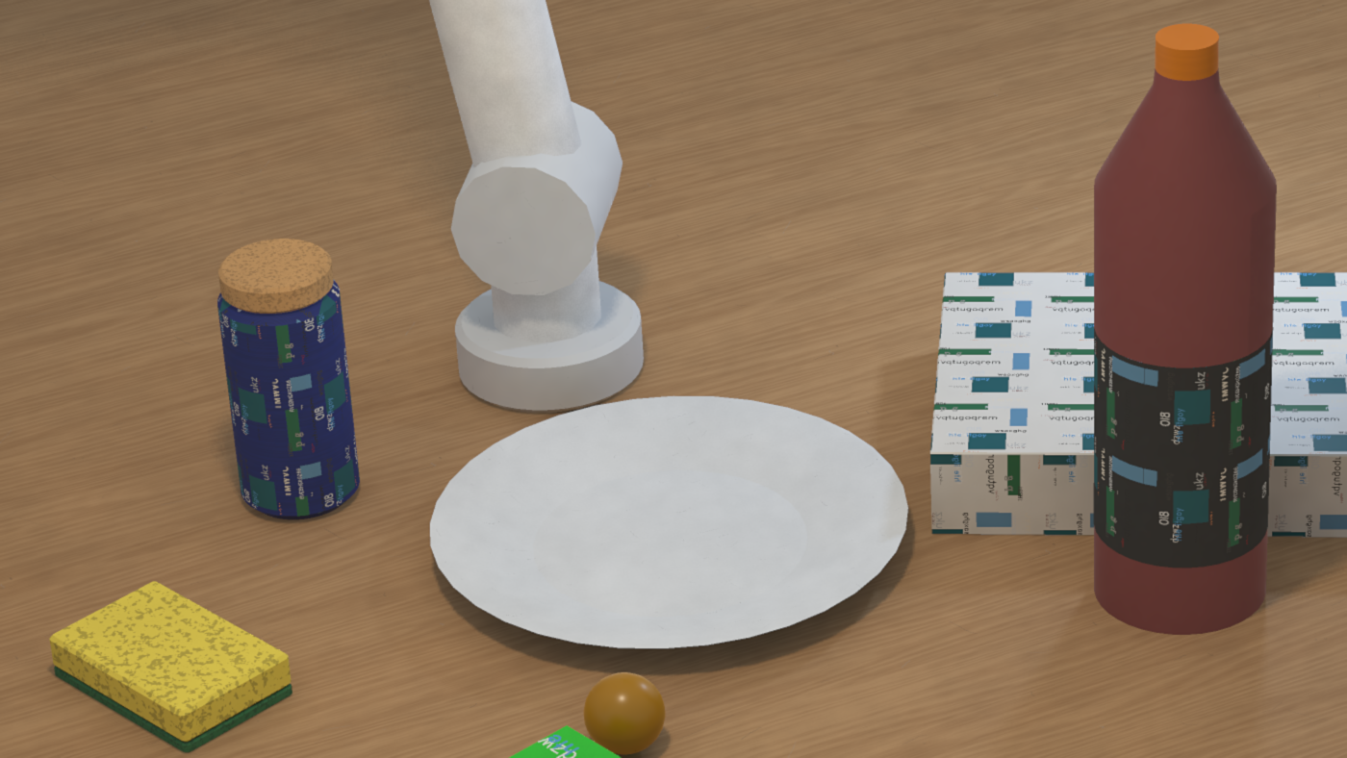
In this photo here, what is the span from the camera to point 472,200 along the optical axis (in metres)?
2.167

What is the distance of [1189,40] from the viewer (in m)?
1.874

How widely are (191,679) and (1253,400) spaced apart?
0.542 meters

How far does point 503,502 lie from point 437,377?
0.166 m

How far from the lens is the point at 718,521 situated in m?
2.104

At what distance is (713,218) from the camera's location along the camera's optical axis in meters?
2.417

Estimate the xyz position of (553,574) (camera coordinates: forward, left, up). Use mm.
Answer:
(2066, 63, -102)

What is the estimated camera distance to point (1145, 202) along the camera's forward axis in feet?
6.185

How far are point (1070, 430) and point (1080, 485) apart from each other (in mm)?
31

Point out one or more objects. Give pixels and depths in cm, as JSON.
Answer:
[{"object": "bottle", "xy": [1182, 353], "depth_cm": 191.4}, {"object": "sponge", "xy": [171, 666], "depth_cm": 197.2}]

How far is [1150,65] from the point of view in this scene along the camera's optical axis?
257.3 cm

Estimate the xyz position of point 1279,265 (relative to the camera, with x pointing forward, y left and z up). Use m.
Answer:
(2.328, -0.357, 0.067)

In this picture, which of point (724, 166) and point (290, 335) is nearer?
point (290, 335)

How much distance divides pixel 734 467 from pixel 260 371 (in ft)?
0.866

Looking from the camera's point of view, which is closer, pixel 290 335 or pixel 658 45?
pixel 290 335

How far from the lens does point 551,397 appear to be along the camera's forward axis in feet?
7.259

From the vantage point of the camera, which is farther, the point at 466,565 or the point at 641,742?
the point at 466,565

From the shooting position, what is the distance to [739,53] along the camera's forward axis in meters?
2.622
